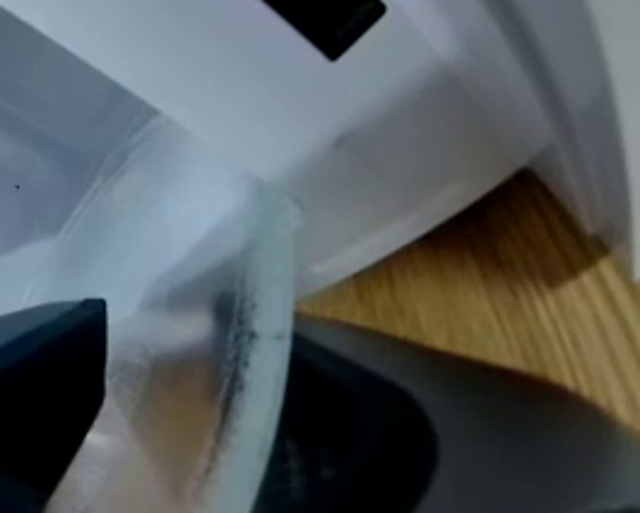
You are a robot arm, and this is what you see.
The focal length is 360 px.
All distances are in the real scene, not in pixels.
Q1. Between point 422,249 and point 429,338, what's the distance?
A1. about 0.026 meters

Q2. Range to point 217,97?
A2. about 0.054 meters

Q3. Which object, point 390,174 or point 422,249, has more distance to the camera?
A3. point 422,249

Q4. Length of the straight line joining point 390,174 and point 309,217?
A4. about 0.025 meters

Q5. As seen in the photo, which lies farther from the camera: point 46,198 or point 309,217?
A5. point 46,198

